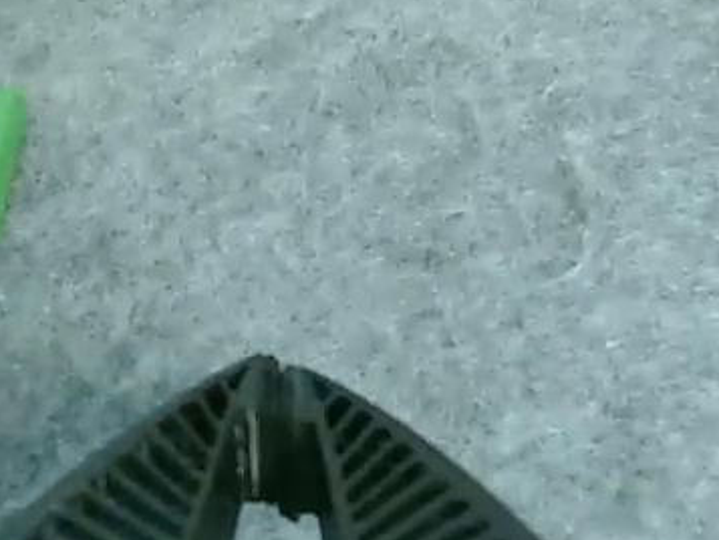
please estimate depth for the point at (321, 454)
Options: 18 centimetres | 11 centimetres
11 centimetres
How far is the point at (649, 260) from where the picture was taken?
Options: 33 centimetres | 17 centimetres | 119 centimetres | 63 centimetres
17 centimetres
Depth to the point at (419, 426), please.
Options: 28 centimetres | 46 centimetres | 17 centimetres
17 centimetres
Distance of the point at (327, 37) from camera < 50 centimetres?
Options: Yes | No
Yes
